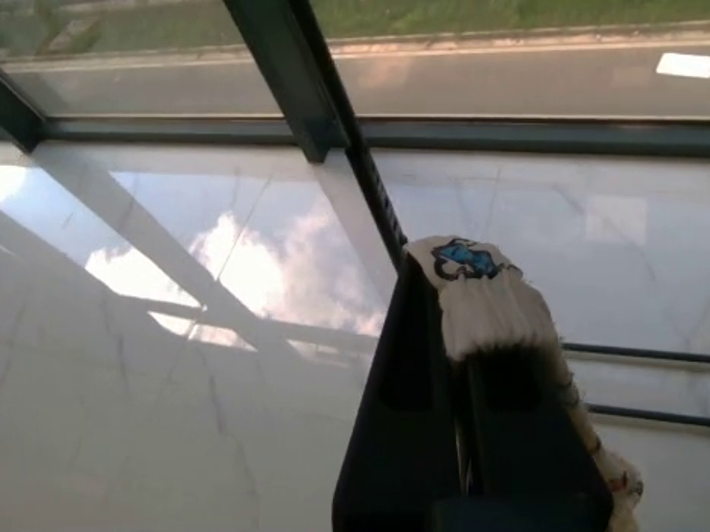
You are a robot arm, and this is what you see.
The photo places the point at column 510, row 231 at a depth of 1.29 m.
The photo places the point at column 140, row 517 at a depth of 1.20 m.
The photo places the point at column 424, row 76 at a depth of 1.34 m.
